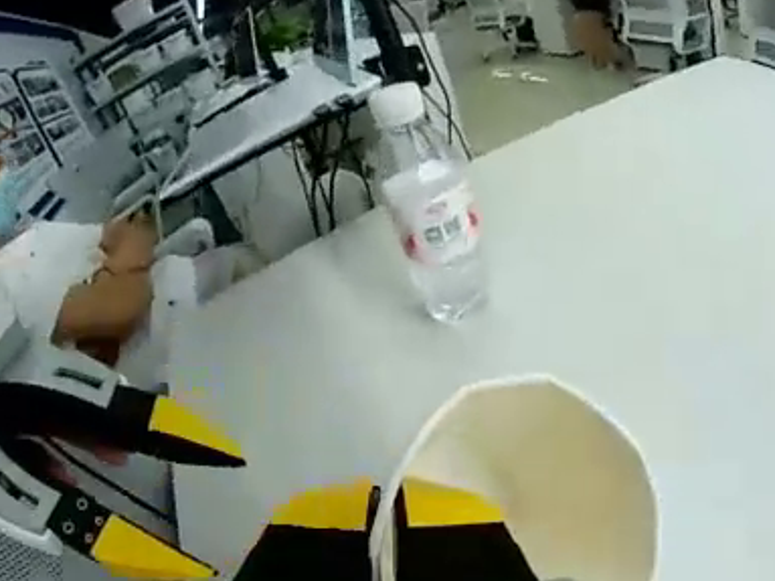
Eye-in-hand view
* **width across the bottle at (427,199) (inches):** 2.0
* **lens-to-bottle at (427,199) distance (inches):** 9.9
